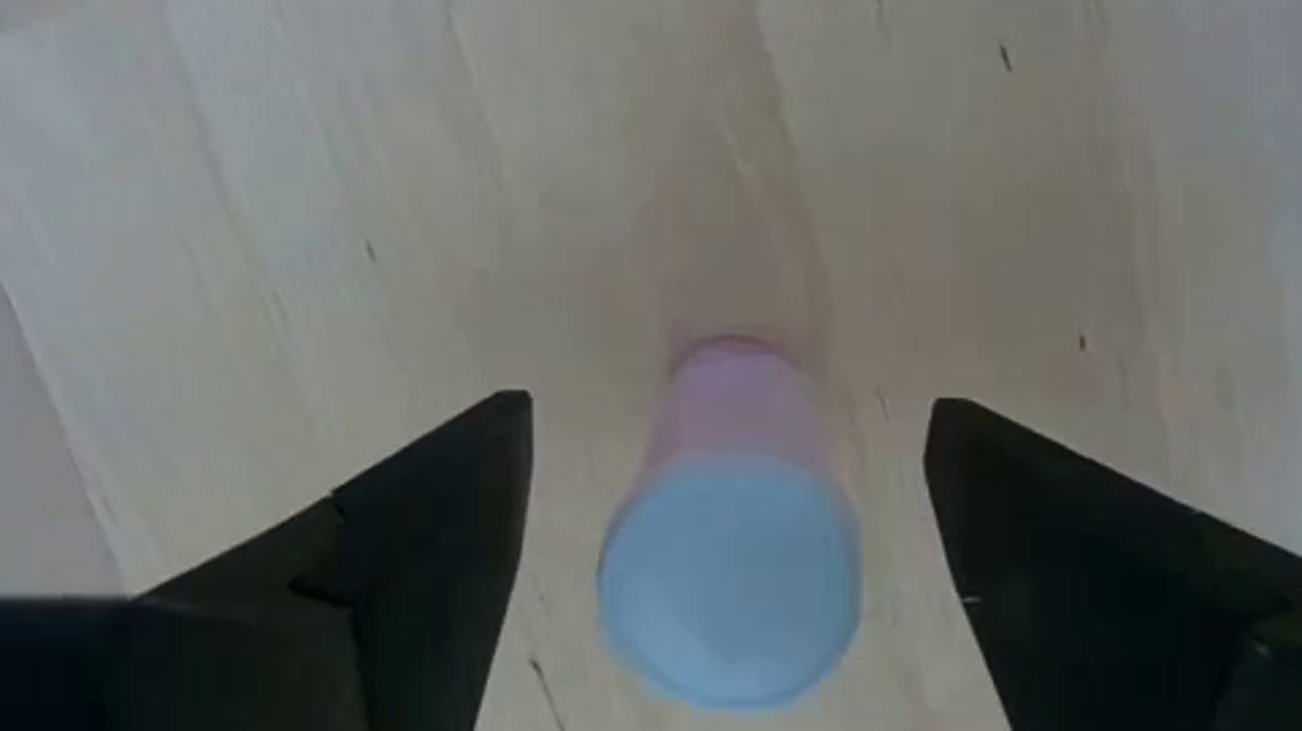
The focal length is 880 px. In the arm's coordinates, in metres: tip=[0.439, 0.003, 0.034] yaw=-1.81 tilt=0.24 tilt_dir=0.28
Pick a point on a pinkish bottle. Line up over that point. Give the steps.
Pinkish bottle: at (726, 537)
Spot straight below the gripper: (735, 439)
Gap right in the image ≈ 0.000 m
Gap up in the image ≈ -0.002 m
Image right, in the arm's axes = (cos(yaw), sin(yaw)) = (cos(-1.81), sin(-1.81)) = (-0.237, -0.972)
Image up, in the arm's axes = (-sin(yaw), cos(yaw)) = (0.972, -0.237)
Move = gap right × image right + gap up × image up = 0.000 × (-0.237, -0.972) + (-0.002) × (0.972, -0.237) = (-0.002, 0.000) m
Target = tip + move = (0.439, 0.003) + (-0.002, 0.000) = (0.437, 0.003) m
Distance to move = √((-0.002)² + 0.000²) = 0.002 m
Lined up before the move (within 0.02 m)? 0.002 < 0.02, so yes
